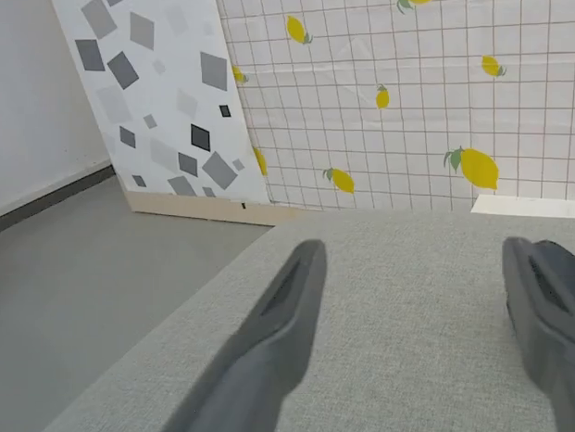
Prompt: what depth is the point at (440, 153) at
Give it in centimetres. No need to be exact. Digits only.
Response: 98

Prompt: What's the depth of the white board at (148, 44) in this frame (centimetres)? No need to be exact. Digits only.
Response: 127

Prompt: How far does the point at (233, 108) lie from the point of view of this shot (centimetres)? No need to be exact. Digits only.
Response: 122

